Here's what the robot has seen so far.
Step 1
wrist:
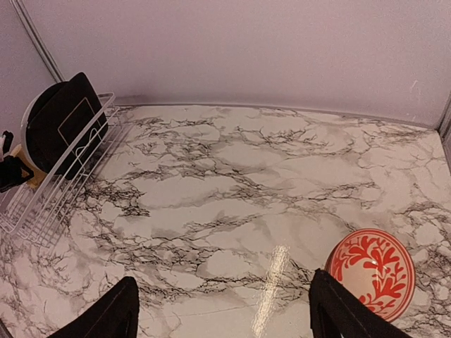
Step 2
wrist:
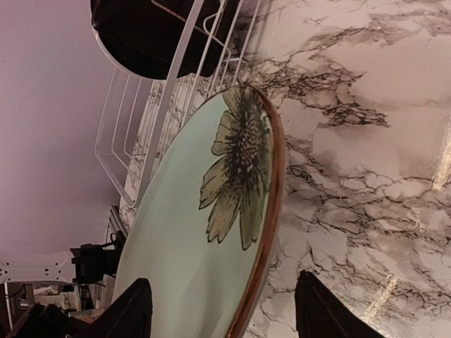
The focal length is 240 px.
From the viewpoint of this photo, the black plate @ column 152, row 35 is 23.0 cm away.
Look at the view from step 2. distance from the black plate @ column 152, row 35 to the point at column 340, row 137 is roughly 21.9 cm
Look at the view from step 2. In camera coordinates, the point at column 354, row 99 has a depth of 19.8 cm.
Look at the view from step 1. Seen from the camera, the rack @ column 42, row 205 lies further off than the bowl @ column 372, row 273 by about 26.7 cm.
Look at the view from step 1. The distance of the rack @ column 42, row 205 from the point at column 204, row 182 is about 44.7 cm.
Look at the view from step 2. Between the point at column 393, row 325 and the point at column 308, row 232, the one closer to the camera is the point at column 393, row 325.
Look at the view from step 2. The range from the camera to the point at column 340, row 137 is 20.7 cm.
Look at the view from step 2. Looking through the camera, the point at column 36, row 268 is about 36.9 cm away.
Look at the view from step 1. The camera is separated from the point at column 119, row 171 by 52.4 cm.
